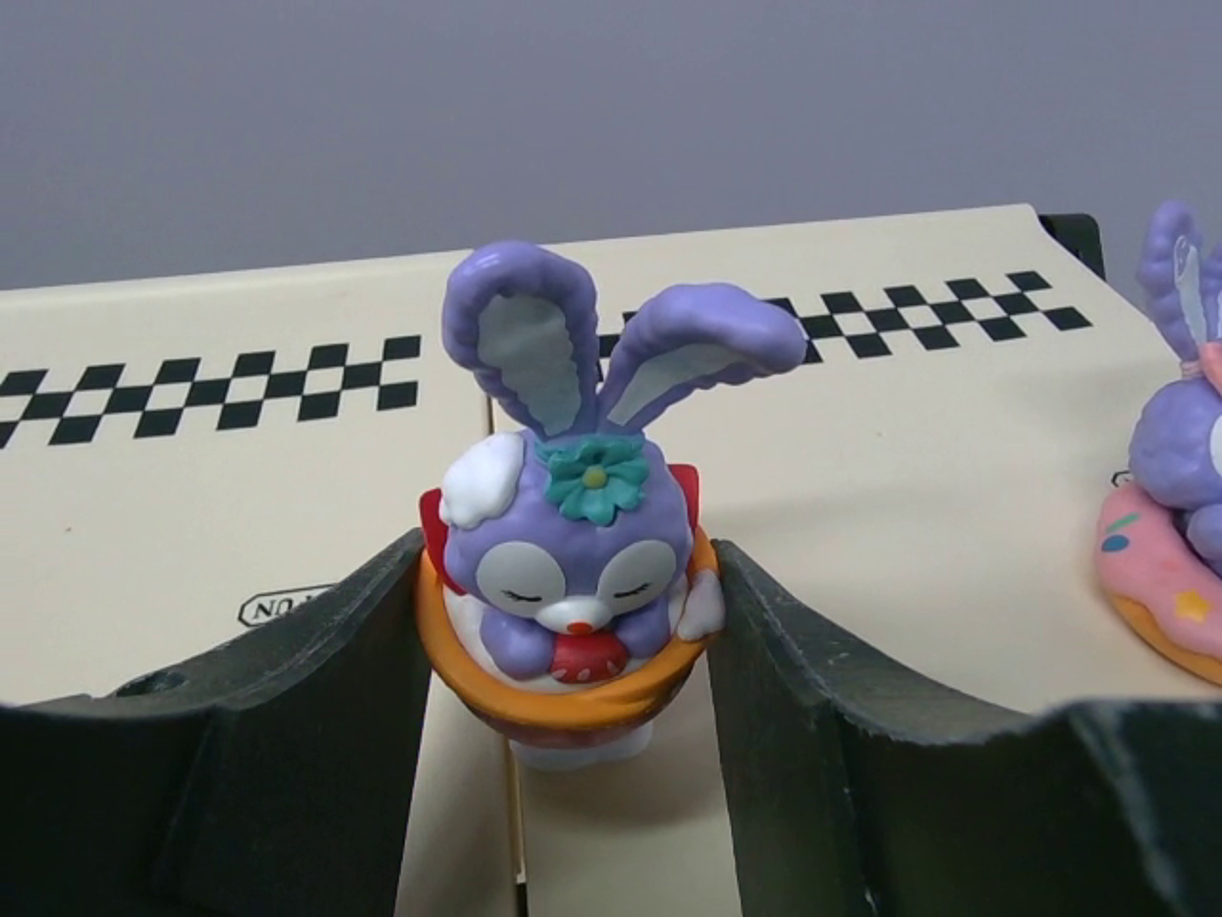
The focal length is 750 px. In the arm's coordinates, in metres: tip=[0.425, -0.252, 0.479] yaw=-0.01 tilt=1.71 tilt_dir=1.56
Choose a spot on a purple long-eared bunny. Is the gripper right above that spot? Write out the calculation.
Purple long-eared bunny: pixel (569, 533)
Going straight down, the gripper lands at: (580, 645)
Gap right in the picture ~ 0.000 m
Gap up in the picture ~ -0.026 m (measured in the arm's xy plane; from this camera angle, the point appears above the landing spot)
Picture right, in the arm's axes = (cos(yaw), sin(yaw)) = (cos(-0.01), sin(-0.01)) = (1.000, -0.010)
Picture up, in the arm's axes = (-sin(yaw), cos(yaw)) = (0.010, 1.000)
Move = gap right * picture right + gap up * picture up = 0.000 * (1.000, -0.010) + (-0.026) * (0.010, 1.000) = (0.000, -0.026) m
New position = tip + move = (0.425, -0.252) + (0.000, -0.026) = (0.425, -0.278) m
Length of the move = sqrt(0.000**2 + (-0.026)**2) = 0.026 m
Lined up (within 0.02 m)? 0.026 >= 0.02, so no
